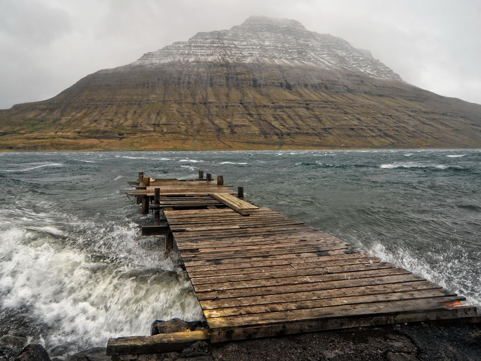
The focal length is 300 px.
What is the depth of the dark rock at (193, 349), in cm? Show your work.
Edges: (181, 352), (210, 348)
Physical size: about 37.3 cm
Apparent size = sqrt((210 - 181)^2 + (352 - 348)^2) = 29 px
Distance = focal length * physical size / apparent size = 300 * 37.3 / 29 = 385.9 cm
